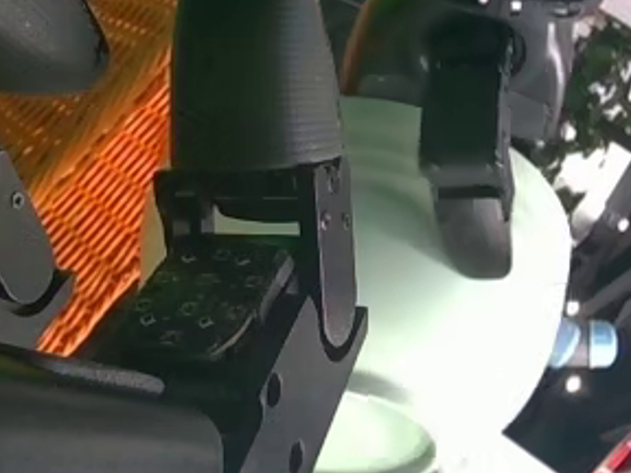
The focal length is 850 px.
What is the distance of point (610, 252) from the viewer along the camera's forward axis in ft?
18.40

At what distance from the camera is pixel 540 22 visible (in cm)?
32.1

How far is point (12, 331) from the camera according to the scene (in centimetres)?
12.6

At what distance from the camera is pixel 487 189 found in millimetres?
313

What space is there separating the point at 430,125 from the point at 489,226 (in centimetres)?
4.4

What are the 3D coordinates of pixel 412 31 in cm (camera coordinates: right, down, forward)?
(3.8, -8.1, 33.8)

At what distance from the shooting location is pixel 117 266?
0.51m

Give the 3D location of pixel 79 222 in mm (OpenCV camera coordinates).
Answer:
(-142, -9, 504)

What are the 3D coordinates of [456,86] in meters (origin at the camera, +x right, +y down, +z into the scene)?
(0.051, -0.055, 0.318)

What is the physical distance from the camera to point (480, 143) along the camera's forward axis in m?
0.31

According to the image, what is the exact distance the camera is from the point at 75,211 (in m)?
0.50

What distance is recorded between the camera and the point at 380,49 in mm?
353

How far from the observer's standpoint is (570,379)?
5148 millimetres
